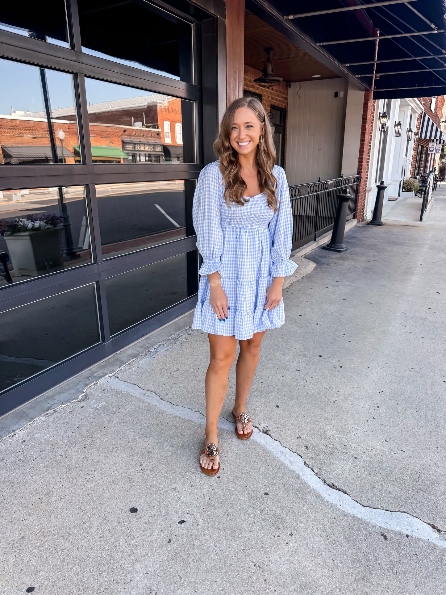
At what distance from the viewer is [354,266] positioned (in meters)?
6.23

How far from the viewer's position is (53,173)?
2.53 m

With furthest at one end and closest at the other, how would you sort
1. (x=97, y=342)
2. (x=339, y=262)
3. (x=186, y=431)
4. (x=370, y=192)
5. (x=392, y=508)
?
1. (x=370, y=192)
2. (x=339, y=262)
3. (x=97, y=342)
4. (x=186, y=431)
5. (x=392, y=508)

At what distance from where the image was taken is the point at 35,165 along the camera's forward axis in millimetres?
2438

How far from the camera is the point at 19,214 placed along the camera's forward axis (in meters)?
9.88

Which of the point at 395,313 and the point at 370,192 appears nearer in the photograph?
the point at 395,313

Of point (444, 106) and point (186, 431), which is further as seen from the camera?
point (444, 106)

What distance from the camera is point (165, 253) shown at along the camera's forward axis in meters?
3.66

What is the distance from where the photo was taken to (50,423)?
2.44 meters

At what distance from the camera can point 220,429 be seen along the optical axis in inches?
95.9

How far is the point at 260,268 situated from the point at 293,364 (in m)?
1.40

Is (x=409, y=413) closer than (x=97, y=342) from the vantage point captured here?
Yes

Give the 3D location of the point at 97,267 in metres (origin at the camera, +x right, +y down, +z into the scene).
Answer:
(-0.94, -0.23, 2.96)

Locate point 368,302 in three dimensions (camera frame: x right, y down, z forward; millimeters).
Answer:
(1700, 58, 4641)

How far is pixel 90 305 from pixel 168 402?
238cm

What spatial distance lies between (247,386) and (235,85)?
2994mm

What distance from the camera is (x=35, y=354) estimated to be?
347 centimetres

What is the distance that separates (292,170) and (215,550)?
34.7 ft

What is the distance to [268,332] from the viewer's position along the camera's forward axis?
374 centimetres

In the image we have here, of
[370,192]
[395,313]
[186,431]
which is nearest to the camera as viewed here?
[186,431]

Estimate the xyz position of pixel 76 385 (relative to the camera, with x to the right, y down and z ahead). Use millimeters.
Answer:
(-1041, 628, 2818)

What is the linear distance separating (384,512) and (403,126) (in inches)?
764

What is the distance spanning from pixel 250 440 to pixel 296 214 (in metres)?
5.01
